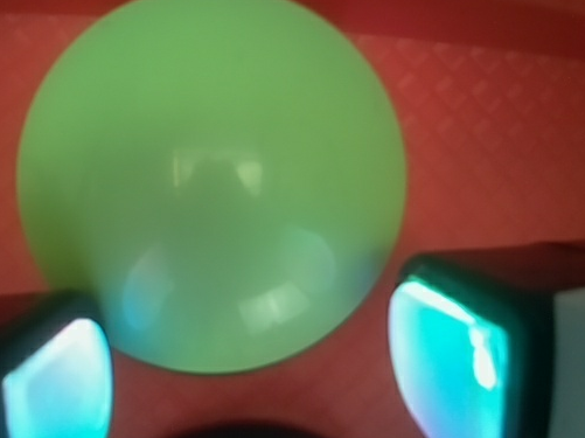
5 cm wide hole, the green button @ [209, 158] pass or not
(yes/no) no
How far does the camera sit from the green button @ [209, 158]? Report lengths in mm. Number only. 66
